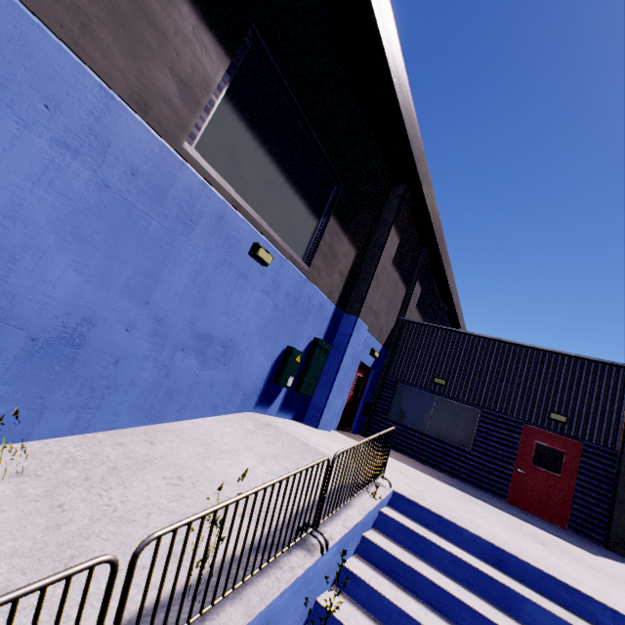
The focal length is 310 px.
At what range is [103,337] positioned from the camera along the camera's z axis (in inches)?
174

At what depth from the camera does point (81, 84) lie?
370cm

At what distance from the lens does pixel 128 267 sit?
14.8ft

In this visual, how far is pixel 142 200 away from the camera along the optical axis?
4484mm

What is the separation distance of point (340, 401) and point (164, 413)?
566 cm

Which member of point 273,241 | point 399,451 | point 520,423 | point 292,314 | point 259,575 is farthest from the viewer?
point 399,451

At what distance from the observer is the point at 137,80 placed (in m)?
4.15

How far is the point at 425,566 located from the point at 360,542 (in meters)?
0.85

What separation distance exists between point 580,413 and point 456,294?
9788 mm

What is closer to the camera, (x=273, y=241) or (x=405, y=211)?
(x=273, y=241)

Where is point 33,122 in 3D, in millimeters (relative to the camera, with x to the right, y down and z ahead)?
(-3067, -2089, 3438)

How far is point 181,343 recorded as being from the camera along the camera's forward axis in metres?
5.44

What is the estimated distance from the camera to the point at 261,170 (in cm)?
629

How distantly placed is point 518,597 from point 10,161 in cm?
761

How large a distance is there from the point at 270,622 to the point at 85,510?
206 centimetres

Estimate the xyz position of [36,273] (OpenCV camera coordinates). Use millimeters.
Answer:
(-3271, -457, 3705)

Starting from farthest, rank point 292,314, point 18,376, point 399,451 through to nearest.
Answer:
point 399,451
point 292,314
point 18,376

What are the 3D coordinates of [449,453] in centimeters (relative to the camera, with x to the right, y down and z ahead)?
(472, 486, 1076)

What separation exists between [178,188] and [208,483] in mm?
4295

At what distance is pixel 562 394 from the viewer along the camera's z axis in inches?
391

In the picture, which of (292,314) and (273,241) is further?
(292,314)

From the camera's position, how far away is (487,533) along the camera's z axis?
189 inches

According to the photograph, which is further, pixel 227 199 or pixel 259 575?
pixel 227 199
